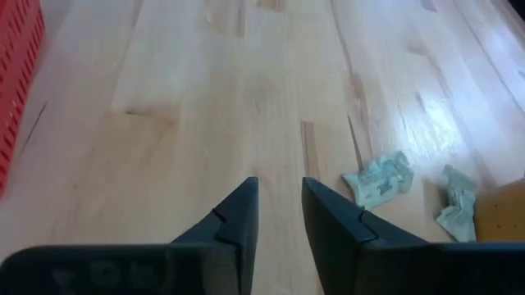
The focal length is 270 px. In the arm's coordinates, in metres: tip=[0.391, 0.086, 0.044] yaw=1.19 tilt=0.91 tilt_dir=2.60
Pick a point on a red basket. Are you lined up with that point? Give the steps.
Red basket: at (13, 80)
Where the gripper would land if lowered vertically: (259, 226)
Offset right in the image: about -0.137 m
Offset up in the image: about 0.060 m
Image right, in the arm's axes = (cos(yaw), sin(yaw)) = (cos(1.19), sin(1.19)) = (0.372, 0.928)
Image up, in the arm's axes = (-sin(yaw), cos(yaw)) = (-0.928, 0.372)
Move = offset right * image right + offset up * image up = -0.137 * (0.372, 0.928) + 0.060 * (-0.928, 0.372) = (-0.107, -0.105) m
Target = tip + move = (0.391, 0.086) + (-0.107, -0.105) = (0.284, -0.019) m
Distance to move = sqrt((-0.107)^2 + (-0.105)^2) = 0.150 m
Lined up (within 0.02 m)? 0.150 >= 0.02, so no
